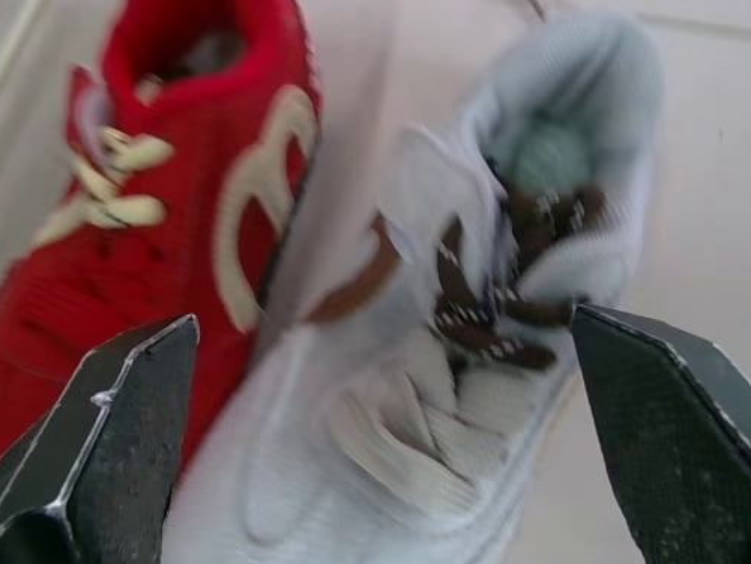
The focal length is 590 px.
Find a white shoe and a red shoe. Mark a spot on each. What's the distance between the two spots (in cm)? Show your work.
White shoe: at (421, 402), depth ≈ 12.7 cm
Red shoe: at (150, 295), depth ≈ 13.6 cm
Gap in the image plane ≈ 6.5 cm
Depth gap = 13.6 - 12.7 = 0.9 cm
Distance = √(gap in the image plane² + depth gap²) = √(6.5² + 0.9²) = 6.6 cm
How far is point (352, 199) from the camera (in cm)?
18.8
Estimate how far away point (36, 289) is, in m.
0.14
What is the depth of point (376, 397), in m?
0.13
